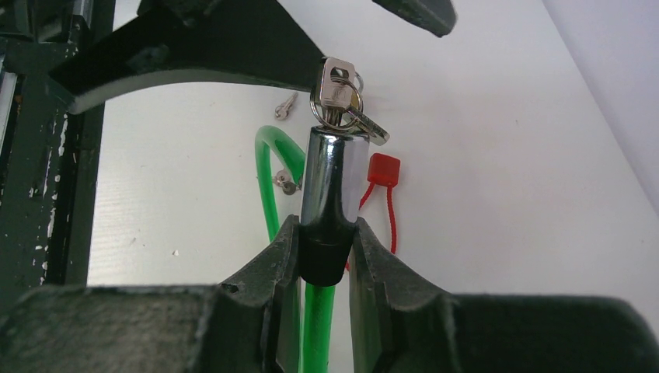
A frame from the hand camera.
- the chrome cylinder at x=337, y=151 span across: 2.0 centimetres.
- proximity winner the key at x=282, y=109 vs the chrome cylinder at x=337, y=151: The chrome cylinder.
